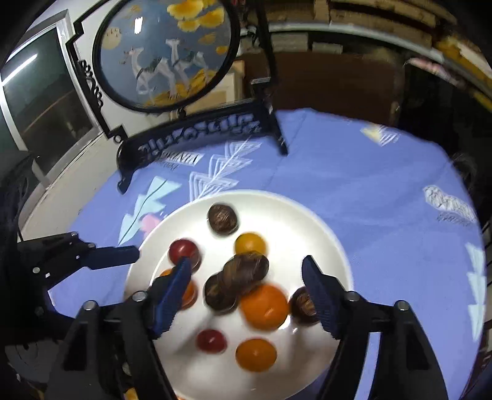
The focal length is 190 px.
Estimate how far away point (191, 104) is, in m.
0.322
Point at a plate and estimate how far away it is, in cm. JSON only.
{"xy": [292, 232], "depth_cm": 22.2}
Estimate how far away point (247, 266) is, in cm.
15.6
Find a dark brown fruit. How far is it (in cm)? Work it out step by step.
Pixel: (223, 218)
Opposite edges: (217, 203), (227, 234)
Apparent size = √((227 − 217)² + (234 − 203)²) = 33 px
Actual size ≈ 4.1 cm
Distance = focal length × actual size / apparent size = 190 × 4.1 / 33 = 23.6 cm
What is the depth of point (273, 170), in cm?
32.4
